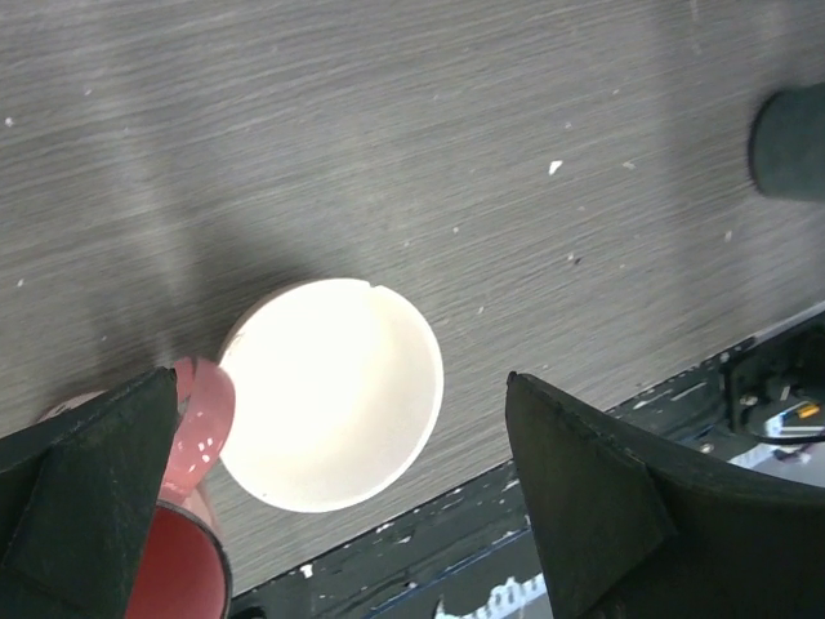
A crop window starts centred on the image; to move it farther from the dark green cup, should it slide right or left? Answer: Left
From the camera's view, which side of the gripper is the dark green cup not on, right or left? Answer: Left
